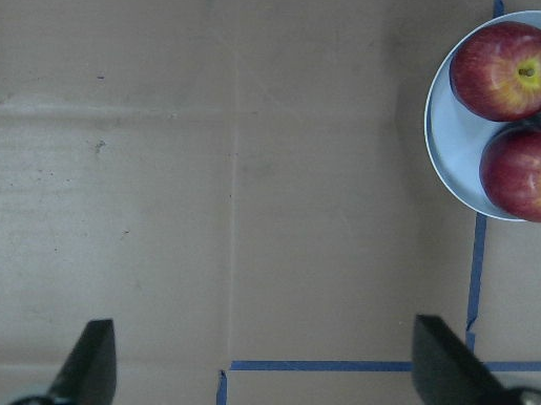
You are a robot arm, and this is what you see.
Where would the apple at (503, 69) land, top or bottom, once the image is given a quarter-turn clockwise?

Bottom

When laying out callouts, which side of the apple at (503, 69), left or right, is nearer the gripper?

Left

